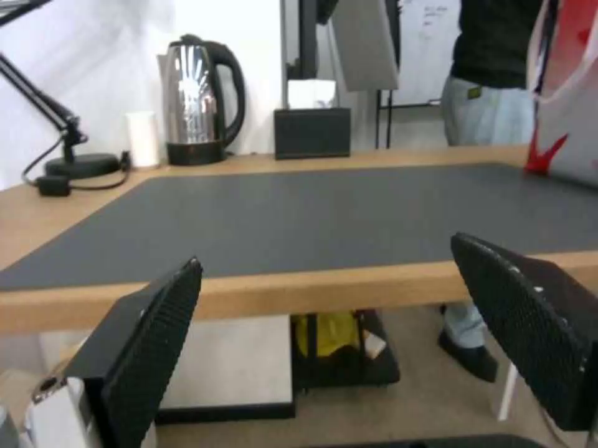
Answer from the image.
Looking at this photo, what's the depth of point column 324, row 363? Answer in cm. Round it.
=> ~130 centimetres
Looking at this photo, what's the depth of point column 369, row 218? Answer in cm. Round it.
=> ~40 centimetres
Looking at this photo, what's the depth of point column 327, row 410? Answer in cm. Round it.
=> ~127 centimetres
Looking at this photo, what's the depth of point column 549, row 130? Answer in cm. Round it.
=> ~53 centimetres
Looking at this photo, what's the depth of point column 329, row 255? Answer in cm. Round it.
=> ~31 centimetres
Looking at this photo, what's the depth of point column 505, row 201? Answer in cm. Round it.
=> ~45 centimetres
